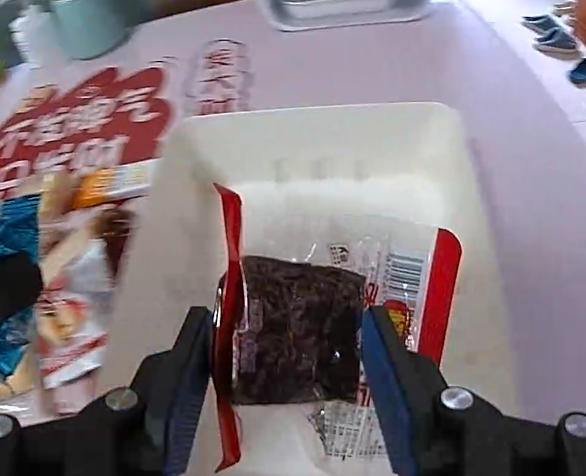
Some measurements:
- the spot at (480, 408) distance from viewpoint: 7.2 cm
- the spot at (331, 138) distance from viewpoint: 35.8 cm
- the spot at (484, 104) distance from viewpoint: 44.0 cm
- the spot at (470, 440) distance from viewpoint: 6.5 cm
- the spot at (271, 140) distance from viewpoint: 36.4 cm
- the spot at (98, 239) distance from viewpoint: 33.9 cm
